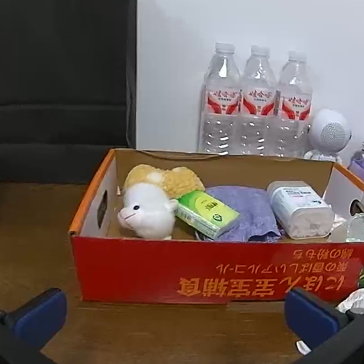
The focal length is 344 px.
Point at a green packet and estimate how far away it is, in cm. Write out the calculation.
Position in the image: (208, 213)
Opposite edges: (179, 197), (229, 229)
Size in the image = √((229 - 179)² + (229 - 197)²) = 59 px
Actual size ≈ 6.8 cm
Distance = focal length × actual size / size in the image = 344 × 6.8 / 59 = 39.6 cm
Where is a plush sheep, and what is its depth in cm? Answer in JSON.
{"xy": [148, 209], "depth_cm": 36.4}
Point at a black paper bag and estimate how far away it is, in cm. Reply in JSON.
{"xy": [58, 82], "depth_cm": 46.5}
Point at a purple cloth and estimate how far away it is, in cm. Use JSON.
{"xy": [245, 216], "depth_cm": 39.6}
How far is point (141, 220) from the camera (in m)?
0.359
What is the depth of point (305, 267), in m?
0.275
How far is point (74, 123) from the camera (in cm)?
48.9
